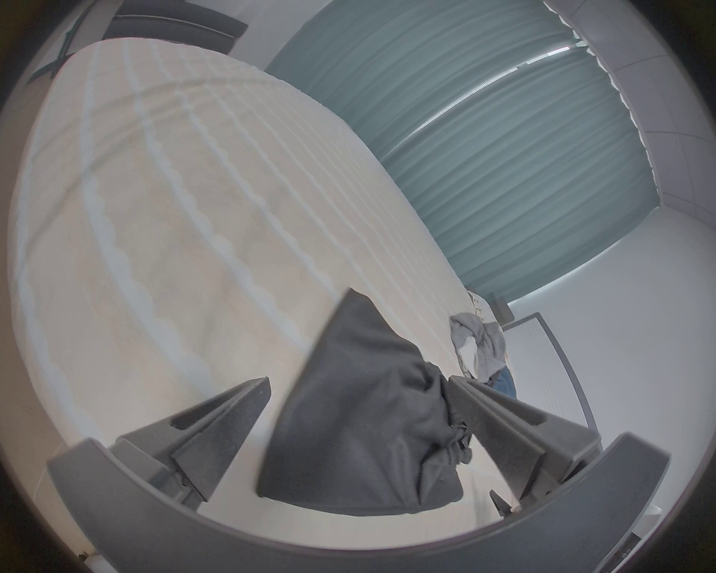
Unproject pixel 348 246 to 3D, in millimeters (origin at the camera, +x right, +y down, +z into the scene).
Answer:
(-13, -63, 298)

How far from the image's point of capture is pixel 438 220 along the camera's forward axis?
1471 millimetres

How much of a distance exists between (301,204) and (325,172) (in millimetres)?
171

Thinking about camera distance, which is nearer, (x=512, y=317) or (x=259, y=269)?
(x=259, y=269)

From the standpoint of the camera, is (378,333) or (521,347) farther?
(521,347)

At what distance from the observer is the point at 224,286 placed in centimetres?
13.0

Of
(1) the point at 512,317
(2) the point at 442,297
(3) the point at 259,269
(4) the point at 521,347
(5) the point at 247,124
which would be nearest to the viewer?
(3) the point at 259,269

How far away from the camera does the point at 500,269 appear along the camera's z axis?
147.1cm

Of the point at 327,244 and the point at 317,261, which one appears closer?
the point at 317,261

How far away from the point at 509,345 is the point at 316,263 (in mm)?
1583

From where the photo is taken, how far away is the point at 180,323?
95 millimetres

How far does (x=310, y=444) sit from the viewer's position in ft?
0.366

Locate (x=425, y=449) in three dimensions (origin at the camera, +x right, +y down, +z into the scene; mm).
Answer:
(84, 200, 186)

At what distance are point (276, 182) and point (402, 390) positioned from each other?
0.306 metres

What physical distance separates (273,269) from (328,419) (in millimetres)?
138

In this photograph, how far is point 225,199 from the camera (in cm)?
16.1

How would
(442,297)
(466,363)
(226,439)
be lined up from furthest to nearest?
1. (442,297)
2. (466,363)
3. (226,439)

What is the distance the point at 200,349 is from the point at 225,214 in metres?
0.125

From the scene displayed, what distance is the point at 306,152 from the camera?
352mm

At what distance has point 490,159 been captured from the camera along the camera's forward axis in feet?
3.615

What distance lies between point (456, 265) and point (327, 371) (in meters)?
1.725

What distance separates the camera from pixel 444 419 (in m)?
0.222

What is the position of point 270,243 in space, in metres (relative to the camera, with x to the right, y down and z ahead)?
(-0.088, -0.044, 0.185)
